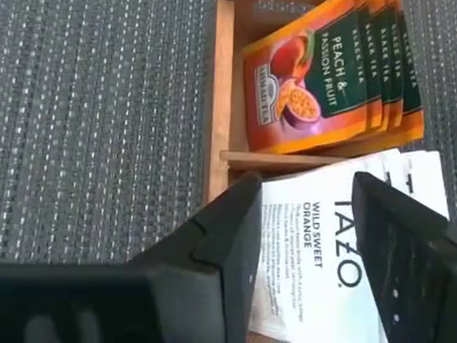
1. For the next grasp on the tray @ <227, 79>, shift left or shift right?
Left
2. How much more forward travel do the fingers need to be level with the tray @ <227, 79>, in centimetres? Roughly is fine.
Around 7 centimeters
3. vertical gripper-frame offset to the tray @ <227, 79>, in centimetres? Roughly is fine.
Up by 2 centimeters
